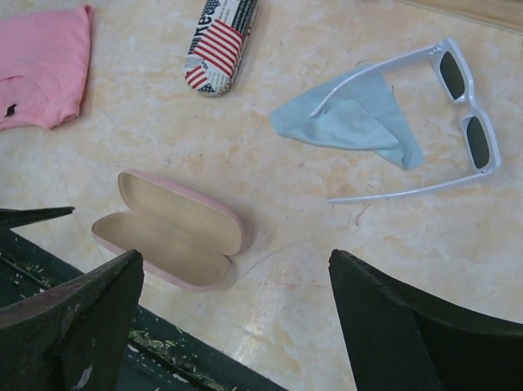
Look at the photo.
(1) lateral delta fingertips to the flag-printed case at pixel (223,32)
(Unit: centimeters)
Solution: Left by 2.4 centimeters
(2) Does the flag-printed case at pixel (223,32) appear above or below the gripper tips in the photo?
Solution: Above
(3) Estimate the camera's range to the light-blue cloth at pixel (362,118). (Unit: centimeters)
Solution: 36.7 centimeters
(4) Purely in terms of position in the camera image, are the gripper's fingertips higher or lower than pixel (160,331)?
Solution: Higher
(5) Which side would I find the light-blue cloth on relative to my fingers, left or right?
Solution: Right
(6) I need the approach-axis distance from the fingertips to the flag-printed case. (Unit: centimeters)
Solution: 34.1 centimeters
